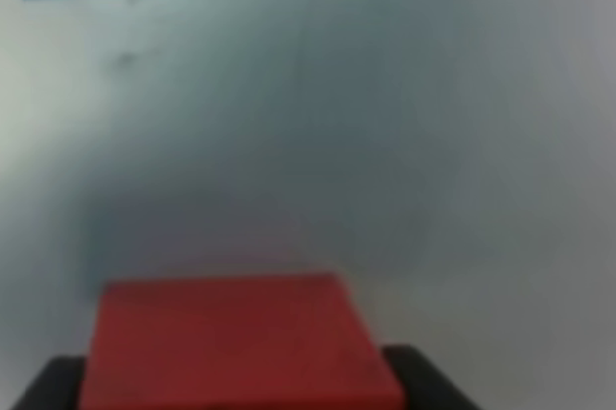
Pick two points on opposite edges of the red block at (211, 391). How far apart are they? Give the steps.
Physical span ≈ 4.2 cm
Edges: (82, 391), (401, 391)
Span in pixels = 401 − 82 = 319 px
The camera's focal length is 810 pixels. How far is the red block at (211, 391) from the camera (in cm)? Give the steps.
Depth = focal length × physical span ÷ span in pixels = 810 × 4.2 ÷ 319 = 10.7 cm
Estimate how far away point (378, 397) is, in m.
0.106
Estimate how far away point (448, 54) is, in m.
0.128
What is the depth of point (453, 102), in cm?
13.0
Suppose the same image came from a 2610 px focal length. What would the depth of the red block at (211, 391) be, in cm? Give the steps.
Depth = focal length × physical span ÷ span in pixels = 2610 × 4.2 ÷ 319 = 34.4 cm
